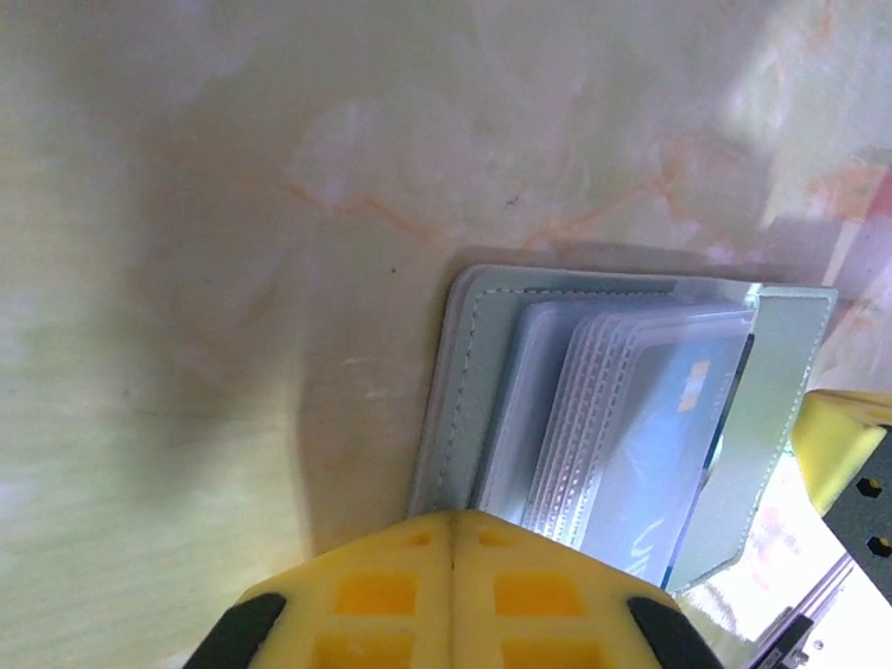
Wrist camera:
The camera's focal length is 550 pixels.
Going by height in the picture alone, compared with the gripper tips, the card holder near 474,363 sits higher.
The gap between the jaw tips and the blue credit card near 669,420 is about 4.6 centimeters.
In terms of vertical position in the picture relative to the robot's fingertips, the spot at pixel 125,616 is further down.
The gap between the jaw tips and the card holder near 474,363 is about 2.8 centimeters.
